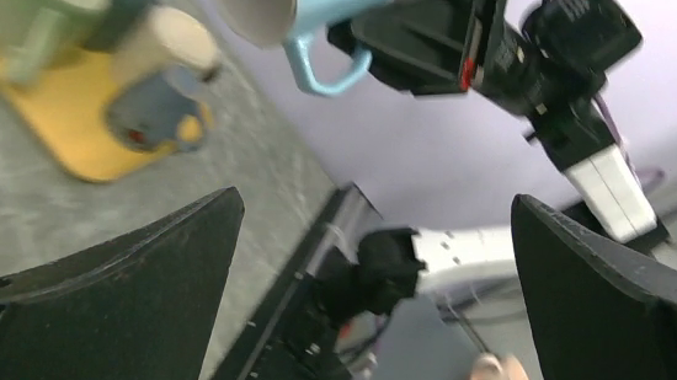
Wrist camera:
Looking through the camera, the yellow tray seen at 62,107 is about 454 millimetres away.
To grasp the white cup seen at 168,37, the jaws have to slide left.
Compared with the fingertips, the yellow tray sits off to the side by 312 millimetres left.
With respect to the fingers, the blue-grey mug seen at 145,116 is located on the left.
